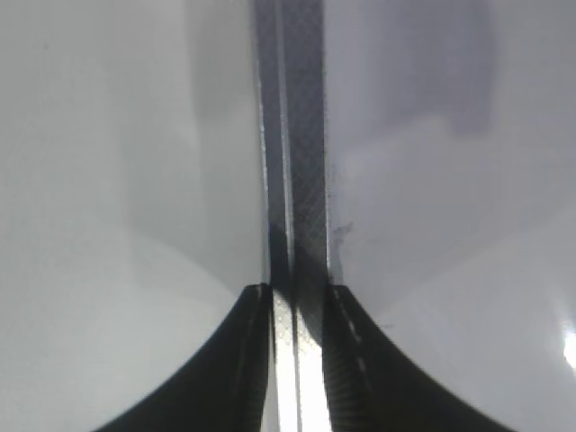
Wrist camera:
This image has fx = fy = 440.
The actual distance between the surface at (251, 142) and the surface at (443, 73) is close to 2 inches.
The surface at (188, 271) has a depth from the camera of 5 inches.
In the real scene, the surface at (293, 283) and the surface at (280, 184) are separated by 1 inch, point to point.
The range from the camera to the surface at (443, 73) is 5 inches.
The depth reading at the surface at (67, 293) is 5 inches.
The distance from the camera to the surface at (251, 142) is 5 inches.
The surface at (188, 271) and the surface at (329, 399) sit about 2 inches from each other.
